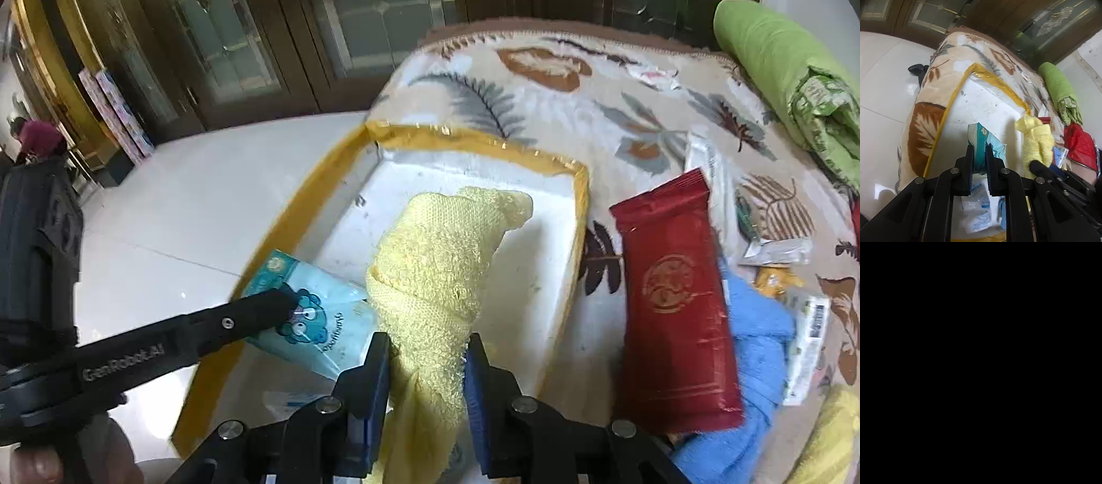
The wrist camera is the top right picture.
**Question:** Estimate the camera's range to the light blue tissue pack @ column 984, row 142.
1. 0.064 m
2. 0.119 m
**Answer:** 2.

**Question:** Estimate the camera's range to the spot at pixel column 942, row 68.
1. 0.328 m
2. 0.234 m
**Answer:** 2.

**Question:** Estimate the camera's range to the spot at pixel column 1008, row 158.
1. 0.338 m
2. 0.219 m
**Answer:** 2.

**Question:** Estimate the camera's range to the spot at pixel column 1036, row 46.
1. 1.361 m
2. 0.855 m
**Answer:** 2.

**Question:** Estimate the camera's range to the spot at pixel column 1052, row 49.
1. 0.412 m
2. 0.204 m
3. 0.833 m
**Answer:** 3.

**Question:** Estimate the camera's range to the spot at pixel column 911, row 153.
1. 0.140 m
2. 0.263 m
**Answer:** 1.

